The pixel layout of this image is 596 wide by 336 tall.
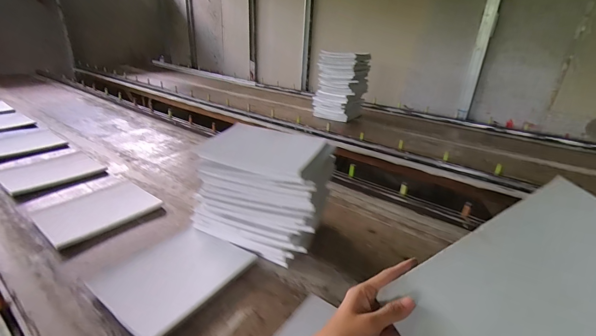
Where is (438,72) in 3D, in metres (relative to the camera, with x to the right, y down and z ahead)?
(1.026, -0.697, 2.172)

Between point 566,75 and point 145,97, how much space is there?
298.1 cm

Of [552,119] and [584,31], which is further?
[552,119]

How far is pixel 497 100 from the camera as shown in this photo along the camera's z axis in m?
2.01

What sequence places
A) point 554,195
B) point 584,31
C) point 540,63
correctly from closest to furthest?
point 554,195, point 584,31, point 540,63

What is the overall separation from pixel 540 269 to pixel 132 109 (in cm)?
211.7

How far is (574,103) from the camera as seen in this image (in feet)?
5.84

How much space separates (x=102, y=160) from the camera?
1191 mm

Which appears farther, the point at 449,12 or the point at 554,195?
the point at 449,12

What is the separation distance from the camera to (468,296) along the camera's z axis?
31.2 centimetres

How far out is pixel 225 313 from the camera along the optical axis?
572 millimetres

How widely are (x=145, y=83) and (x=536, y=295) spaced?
109.65 inches

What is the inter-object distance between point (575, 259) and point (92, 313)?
2.440ft

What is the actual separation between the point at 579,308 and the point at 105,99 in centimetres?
250.4

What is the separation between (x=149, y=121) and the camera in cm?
170.4

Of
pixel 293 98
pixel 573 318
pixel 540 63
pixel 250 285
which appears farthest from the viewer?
pixel 293 98

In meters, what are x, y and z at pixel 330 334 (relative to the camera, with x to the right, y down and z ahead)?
(0.031, 0.157, 0.282)

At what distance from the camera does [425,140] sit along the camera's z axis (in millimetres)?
1557

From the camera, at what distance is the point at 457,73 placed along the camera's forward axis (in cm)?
211.0

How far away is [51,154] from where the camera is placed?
3.957 ft

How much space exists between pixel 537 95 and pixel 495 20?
0.54m

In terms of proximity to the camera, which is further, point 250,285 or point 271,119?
point 271,119

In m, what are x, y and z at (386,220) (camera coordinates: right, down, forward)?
(0.263, 0.156, 0.887)
